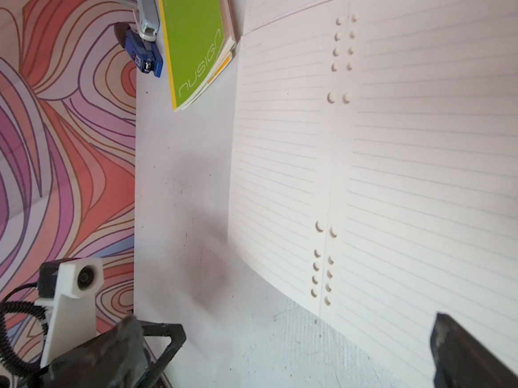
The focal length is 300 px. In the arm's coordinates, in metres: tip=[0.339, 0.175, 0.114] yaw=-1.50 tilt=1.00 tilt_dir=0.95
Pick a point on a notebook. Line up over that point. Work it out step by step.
Notebook: at (484, 64)
Going straight down, the gripper lands at: (438, 279)
Gap right in the image ≈ 0.030 m
Gap up in the image ≈ 0.100 m
Image right, in the arm's axes = (cos(yaw), sin(yaw)) = (cos(-1.50), sin(-1.50)) = (0.071, -0.997)
Image up, in the arm's axes = (-sin(yaw), cos(yaw)) = (0.997, 0.071)
Move = gap right × image right + gap up × image up = 0.030 × (0.071, -0.997) + 0.100 × (0.997, 0.071) = (0.102, -0.023) m
New position = tip + move = (0.339, 0.175) + (0.102, -0.023) = (0.441, 0.152) m
Distance to move = √(0.102² + (-0.023)²) = 0.105 m
Lined up to begin with (within 0.02 m)? 0.105 ≥ 0.02, so no
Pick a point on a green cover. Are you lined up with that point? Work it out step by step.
Green cover: at (191, 12)
Going straight down, the gripper lands at: (438, 279)
Gap right in the image ≈ -0.293 m
Gap up in the image ≈ 0.266 m
Image right, in the arm's axes = (cos(yaw), sin(yaw)) = (cos(-1.50), sin(-1.50)) = (0.071, -0.997)
Image up, in the arm's axes = (-sin(yaw), cos(yaw)) = (0.997, 0.071)
Move = gap right × image right + gap up × image up = -0.293 × (0.071, -0.997) + 0.266 × (0.997, 0.071) = (0.244, 0.311) m
New position = tip + move = (0.339, 0.175) + (0.244, 0.311) = (0.583, 0.486) m
Distance to move = √(0.244² + 0.311²) = 0.395 m
Lined up (within 0.02 m)? 0.395 ≥ 0.02, so no
